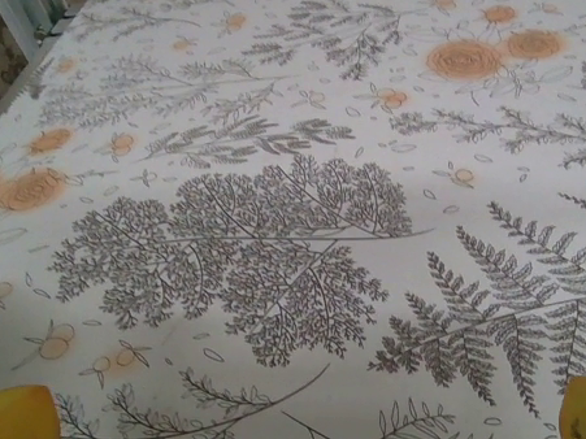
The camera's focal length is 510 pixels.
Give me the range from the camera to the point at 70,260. 22.3 centimeters.
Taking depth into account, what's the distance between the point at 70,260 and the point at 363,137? 14.8 centimeters.
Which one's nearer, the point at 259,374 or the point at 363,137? The point at 259,374.
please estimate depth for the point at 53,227 23.8 centimeters.
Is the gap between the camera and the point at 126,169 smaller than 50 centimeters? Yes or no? Yes.
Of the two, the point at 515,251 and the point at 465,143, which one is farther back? The point at 465,143.
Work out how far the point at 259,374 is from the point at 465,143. 14.4 centimeters.
